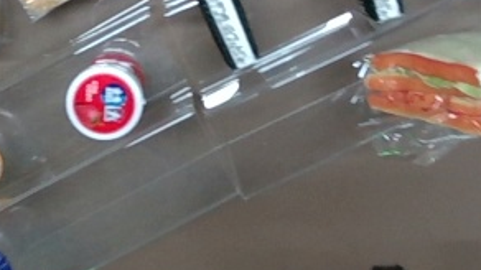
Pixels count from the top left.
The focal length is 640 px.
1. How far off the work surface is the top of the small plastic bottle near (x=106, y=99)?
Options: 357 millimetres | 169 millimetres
169 millimetres
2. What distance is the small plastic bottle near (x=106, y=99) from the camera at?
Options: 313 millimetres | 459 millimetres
459 millimetres
